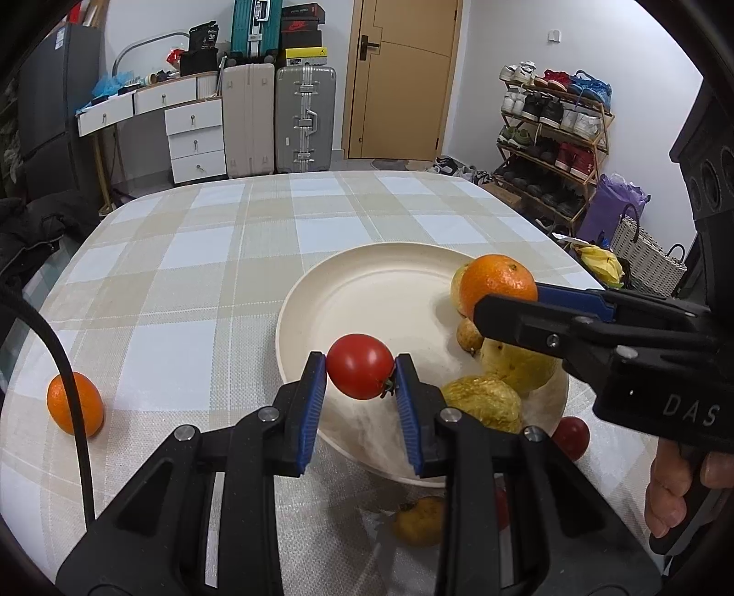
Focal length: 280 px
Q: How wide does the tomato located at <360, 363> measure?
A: 0.027 metres
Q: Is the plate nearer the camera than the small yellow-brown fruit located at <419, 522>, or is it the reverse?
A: the small yellow-brown fruit
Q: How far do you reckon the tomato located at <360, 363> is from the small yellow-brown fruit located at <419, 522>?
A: 0.084 metres
